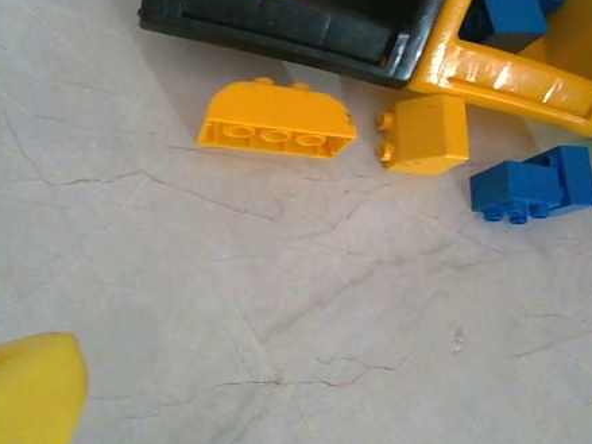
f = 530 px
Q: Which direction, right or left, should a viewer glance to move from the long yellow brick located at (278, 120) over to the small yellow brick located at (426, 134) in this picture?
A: right
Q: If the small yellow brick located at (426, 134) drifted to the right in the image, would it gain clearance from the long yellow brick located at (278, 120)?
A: yes
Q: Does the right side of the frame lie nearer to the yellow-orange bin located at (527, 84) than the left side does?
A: yes
